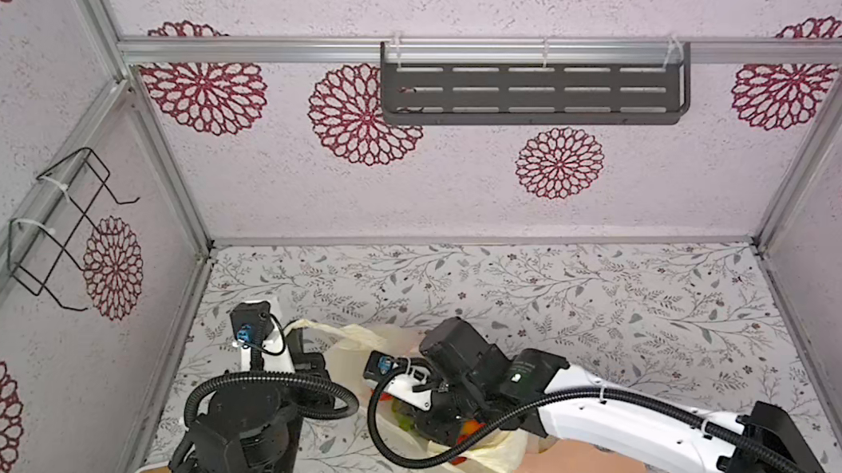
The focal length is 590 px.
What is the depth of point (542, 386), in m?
0.59
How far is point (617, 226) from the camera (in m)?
1.27
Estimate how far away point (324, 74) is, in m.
0.99
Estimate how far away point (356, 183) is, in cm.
117.0
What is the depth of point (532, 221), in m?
1.26
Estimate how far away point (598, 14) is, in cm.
92.0
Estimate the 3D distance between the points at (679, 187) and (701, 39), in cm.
31.5
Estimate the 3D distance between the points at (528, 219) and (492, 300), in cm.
21.8
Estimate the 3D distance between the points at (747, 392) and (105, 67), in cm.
118.0
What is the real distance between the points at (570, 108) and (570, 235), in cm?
37.4
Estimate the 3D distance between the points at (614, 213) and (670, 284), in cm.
19.2
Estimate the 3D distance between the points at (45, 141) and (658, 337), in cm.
100.8
